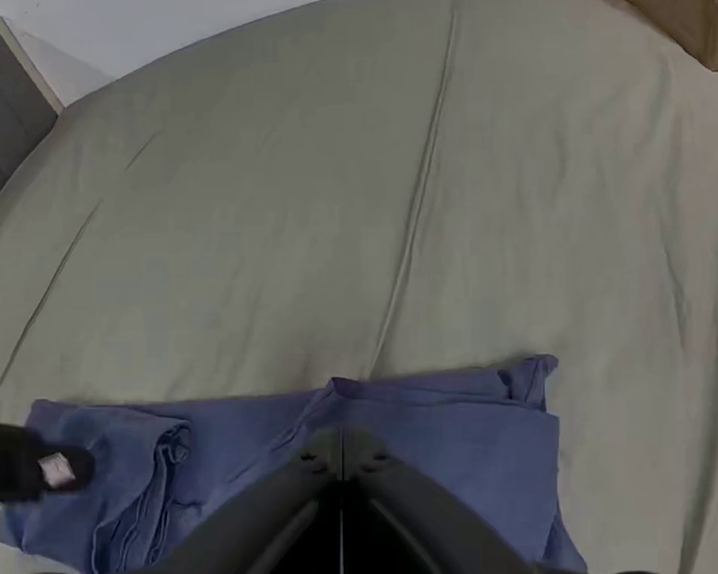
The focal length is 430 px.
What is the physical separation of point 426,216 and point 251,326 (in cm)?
18.3

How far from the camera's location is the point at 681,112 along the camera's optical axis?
37.1cm

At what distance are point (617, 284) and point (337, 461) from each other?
0.286 metres

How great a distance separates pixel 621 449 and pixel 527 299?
0.128 meters

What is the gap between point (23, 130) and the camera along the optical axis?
2.989 ft

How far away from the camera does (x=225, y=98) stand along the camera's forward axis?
656 mm

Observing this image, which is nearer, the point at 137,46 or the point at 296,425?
the point at 296,425

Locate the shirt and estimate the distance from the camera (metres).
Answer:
(434, 430), 0.256 metres

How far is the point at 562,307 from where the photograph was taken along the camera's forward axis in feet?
0.968

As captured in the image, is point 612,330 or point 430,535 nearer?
point 430,535

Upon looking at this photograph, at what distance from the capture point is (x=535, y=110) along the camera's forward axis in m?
0.427

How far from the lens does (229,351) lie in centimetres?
35.2

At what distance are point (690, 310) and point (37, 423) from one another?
59.0 cm

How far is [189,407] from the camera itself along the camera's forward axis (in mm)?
325

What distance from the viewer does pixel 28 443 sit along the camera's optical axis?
0.732ft

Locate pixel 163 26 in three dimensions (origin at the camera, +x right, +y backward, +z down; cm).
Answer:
(-51.8, -92.2, -69.0)

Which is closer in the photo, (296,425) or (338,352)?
(296,425)

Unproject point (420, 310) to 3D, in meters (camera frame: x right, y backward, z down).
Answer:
(0.047, -0.327, 0.018)
